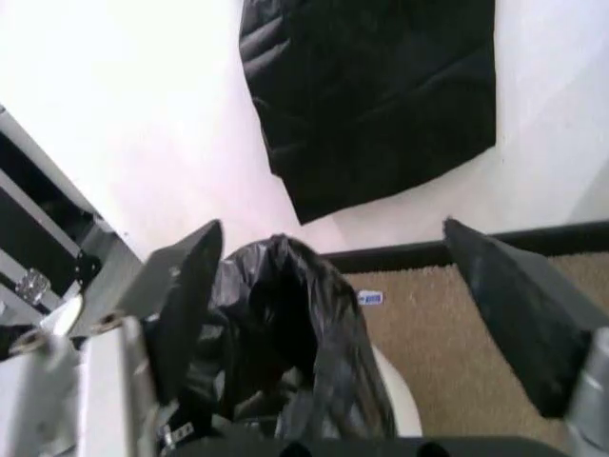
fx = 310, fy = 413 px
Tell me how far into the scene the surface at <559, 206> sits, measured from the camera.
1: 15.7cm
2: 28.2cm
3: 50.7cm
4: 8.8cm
3
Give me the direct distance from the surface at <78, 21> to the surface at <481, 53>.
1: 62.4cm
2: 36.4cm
1
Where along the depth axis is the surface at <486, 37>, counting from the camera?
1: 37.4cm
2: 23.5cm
1
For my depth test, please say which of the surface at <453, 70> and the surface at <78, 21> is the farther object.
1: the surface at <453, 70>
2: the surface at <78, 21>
2
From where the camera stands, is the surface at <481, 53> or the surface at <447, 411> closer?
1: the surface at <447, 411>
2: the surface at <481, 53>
2
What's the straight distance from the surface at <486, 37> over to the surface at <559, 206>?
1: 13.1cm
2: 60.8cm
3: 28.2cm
3
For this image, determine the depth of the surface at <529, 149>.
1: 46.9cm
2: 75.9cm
1
